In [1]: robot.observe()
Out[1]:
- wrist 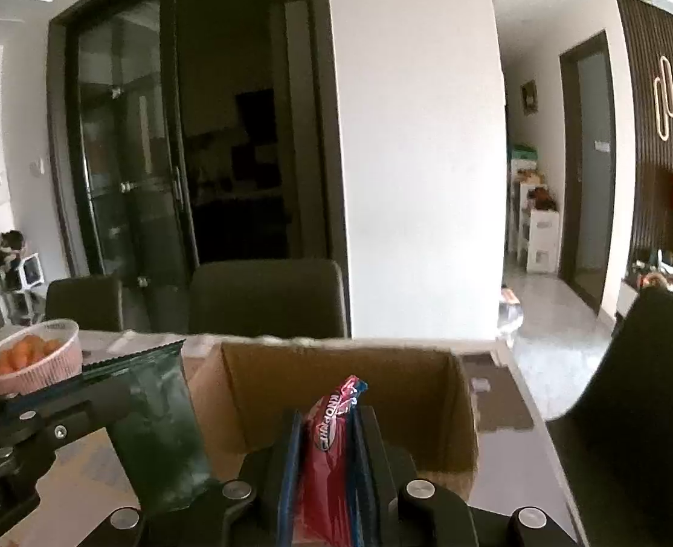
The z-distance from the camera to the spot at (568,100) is 9 feet.
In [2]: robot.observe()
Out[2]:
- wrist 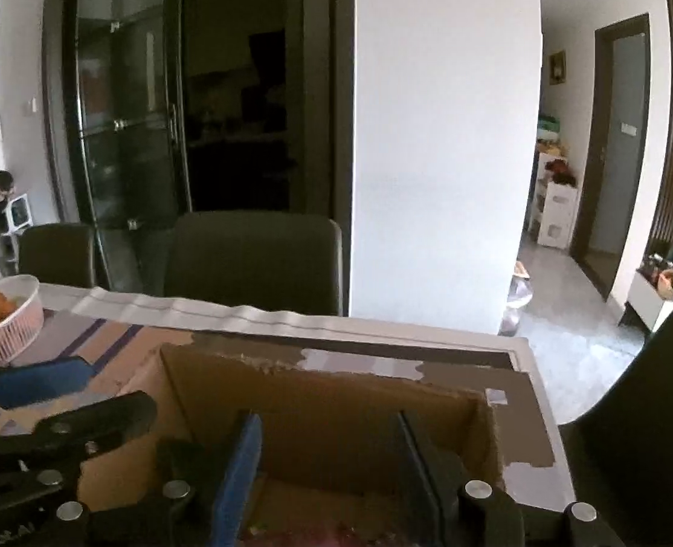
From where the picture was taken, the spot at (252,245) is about 2 feet away.
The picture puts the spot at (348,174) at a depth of 4 feet.
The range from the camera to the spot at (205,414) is 1 foot.
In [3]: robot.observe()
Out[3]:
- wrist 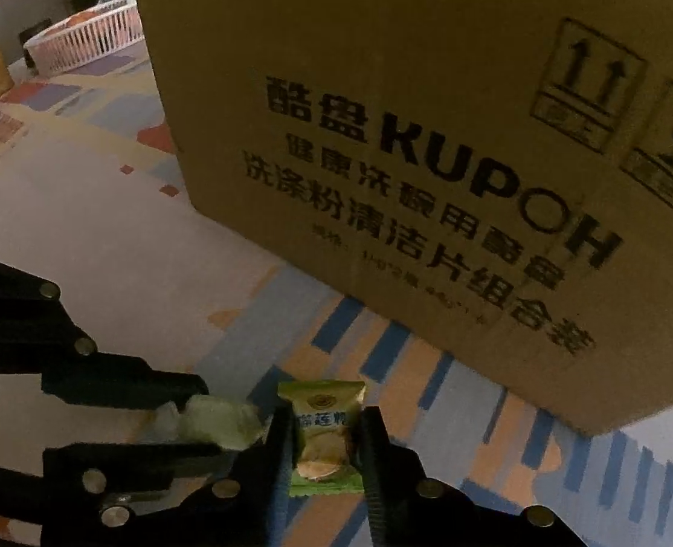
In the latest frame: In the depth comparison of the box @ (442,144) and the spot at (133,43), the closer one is the box @ (442,144).
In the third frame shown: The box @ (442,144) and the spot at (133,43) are 2 feet apart.
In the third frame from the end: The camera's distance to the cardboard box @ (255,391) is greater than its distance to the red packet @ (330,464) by 1 foot.
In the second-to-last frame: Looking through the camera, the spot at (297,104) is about 5 feet away.
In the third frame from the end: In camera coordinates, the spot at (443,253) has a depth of 4 feet.
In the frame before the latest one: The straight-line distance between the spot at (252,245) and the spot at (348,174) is 2 feet.
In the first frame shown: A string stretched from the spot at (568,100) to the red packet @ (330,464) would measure 12 feet.
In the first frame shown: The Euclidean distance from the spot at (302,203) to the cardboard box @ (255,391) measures 4 feet.
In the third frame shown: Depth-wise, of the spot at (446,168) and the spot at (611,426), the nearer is the spot at (446,168).
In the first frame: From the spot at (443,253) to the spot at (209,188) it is 4 feet.
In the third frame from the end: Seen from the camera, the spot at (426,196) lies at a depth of 4 feet.
